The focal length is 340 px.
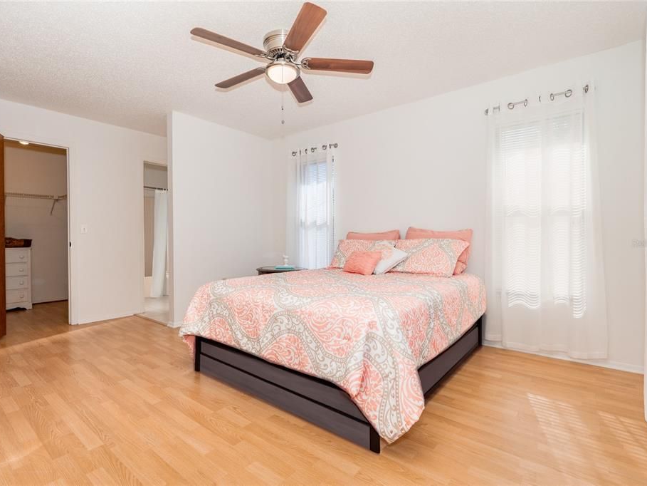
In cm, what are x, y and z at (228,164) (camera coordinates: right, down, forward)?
(-129, -105, 456)

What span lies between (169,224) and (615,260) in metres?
4.21

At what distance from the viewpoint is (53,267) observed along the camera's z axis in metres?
5.45

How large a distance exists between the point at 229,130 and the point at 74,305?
291 centimetres

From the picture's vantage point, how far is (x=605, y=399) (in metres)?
2.24

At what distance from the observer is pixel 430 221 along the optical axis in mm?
3654

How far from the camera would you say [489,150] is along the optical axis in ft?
10.7

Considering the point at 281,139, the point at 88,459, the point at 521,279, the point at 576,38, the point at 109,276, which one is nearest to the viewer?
the point at 88,459

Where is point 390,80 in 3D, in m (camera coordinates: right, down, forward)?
(0.62, -1.51, 3.23)

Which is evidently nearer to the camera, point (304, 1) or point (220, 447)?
point (220, 447)

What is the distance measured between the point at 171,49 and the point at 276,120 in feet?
6.00

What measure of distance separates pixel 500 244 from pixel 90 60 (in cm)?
386

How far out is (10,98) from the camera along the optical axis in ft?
11.3

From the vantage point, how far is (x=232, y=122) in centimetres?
438

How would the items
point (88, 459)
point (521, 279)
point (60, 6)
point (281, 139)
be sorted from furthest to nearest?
point (281, 139) → point (521, 279) → point (60, 6) → point (88, 459)

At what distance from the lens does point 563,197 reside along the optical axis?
2.92 metres

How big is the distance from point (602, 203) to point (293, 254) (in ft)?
10.9

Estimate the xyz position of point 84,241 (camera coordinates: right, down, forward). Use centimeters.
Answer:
(-295, -1, 408)

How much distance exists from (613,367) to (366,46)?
10.3 ft

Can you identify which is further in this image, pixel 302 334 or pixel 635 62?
pixel 635 62

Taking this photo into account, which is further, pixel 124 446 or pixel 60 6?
pixel 60 6

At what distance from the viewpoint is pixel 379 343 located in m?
1.62

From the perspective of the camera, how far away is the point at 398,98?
3.68 metres
